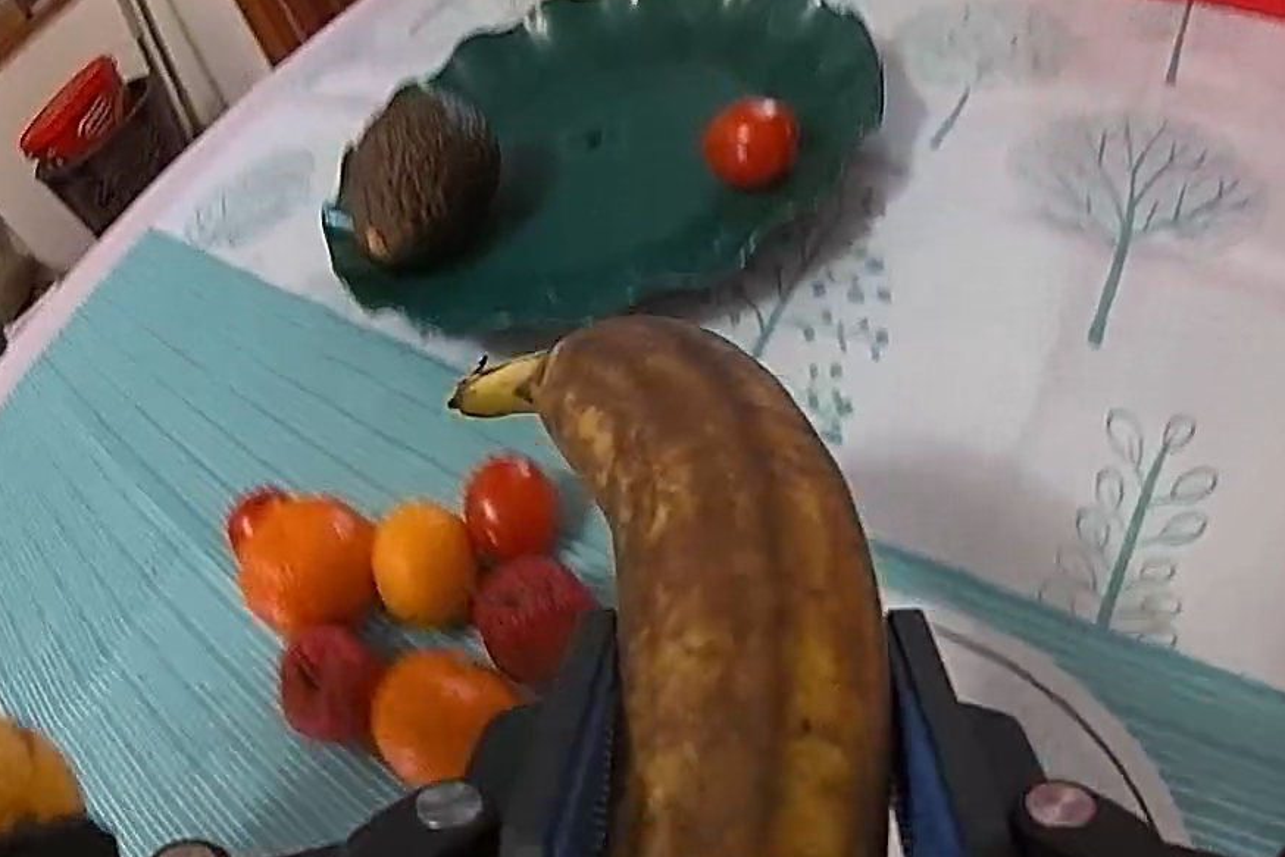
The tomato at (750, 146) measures 3.5 cm across.
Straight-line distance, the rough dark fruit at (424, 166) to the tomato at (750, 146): 12.2 cm.
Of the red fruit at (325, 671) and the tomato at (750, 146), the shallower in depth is the red fruit.
